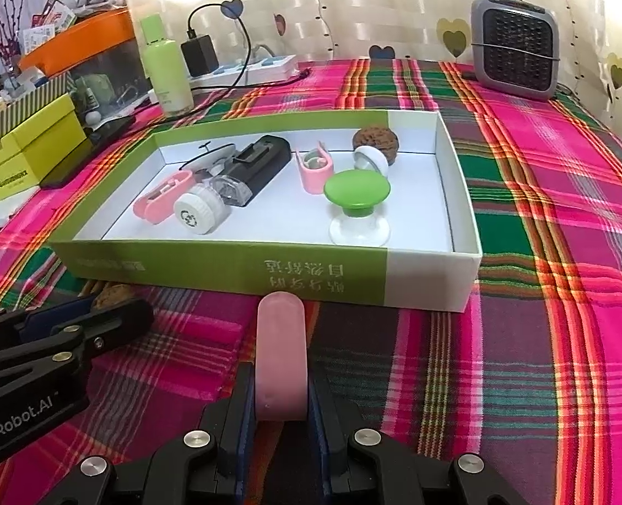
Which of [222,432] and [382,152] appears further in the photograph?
[382,152]

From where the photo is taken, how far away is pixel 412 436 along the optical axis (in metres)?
0.11

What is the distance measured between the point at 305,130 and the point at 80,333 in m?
0.20

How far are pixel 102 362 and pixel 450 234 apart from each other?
0.20 metres

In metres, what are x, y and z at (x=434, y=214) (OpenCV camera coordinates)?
(0.072, -0.023, 0.188)

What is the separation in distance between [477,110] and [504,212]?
185 mm

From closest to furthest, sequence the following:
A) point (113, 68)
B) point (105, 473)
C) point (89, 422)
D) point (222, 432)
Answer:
point (105, 473)
point (222, 432)
point (89, 422)
point (113, 68)

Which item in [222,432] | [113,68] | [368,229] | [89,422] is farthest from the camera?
[113,68]

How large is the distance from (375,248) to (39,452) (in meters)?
0.19

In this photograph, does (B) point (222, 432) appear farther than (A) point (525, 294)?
No

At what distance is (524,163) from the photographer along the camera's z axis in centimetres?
22.4

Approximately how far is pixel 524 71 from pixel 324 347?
0.42m

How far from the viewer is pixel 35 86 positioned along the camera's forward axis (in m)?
0.45

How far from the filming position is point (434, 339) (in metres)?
0.13

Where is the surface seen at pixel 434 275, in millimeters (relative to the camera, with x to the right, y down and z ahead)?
(49, 8, 127)

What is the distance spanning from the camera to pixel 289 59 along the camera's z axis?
454 millimetres

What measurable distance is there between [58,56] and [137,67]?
0.573 feet

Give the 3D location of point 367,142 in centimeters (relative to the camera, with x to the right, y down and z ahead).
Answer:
(3.8, -7.4, 21.7)

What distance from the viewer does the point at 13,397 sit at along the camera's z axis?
2.27 inches

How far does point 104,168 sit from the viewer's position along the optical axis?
13.02 inches

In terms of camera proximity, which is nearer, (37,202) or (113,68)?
(37,202)

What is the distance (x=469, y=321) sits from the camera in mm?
137

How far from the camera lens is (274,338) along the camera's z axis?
0.11 meters
